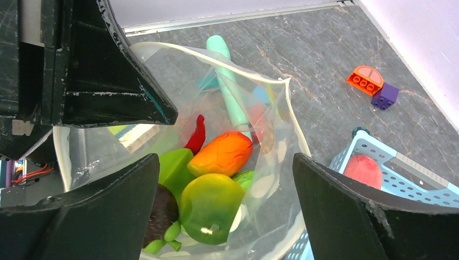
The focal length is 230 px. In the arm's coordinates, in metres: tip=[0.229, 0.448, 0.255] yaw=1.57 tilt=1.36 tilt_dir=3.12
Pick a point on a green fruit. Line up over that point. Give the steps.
Green fruit: pixel (211, 206)
Spot straight below the gripper: (214, 192)
Error right in the picture ≈ -0.003 m
Error up in the picture ≈ -0.014 m
Picture right, in the arm's axes = (cos(yaw), sin(yaw)) = (cos(1.57), sin(1.57)) = (0.001, 1.000)
Picture up, in the arm's axes = (-sin(yaw), cos(yaw)) = (-1.000, 0.001)
Move = error right * picture right + error up * picture up = -0.003 * (0.001, 1.000) + (-0.014) * (-1.000, 0.001) = (0.014, -0.003) m
New position = tip + move = (0.229, 0.448) + (0.014, -0.003) = (0.243, 0.445) m
Distance to move = sqrt(0.014^2 + (-0.003)^2) = 0.014 m
Lined up before the move (within 0.02 m)? 0.014 < 0.02, so yes
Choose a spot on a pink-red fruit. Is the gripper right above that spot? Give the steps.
Pink-red fruit: pixel (361, 171)
Spot straight below the gripper: (214, 192)
Error right in the picture ≈ 0.221 m
Error up in the picture ≈ 0.050 m
Picture right, in the arm's axes = (cos(yaw), sin(yaw)) = (cos(1.57), sin(1.57)) = (0.001, 1.000)
Picture up, in the arm's axes = (-sin(yaw), cos(yaw)) = (-1.000, 0.001)
Move = error right * picture right + error up * picture up = 0.221 * (0.001, 1.000) + 0.050 * (-1.000, 0.001) = (-0.050, 0.221) m
New position = tip + move = (0.229, 0.448) + (-0.050, 0.221) = (0.179, 0.669) m
Distance to move = sqrt((-0.050)^2 + 0.221^2) = 0.227 m
Lined up (within 0.02 m)? 0.227 >= 0.02, so no
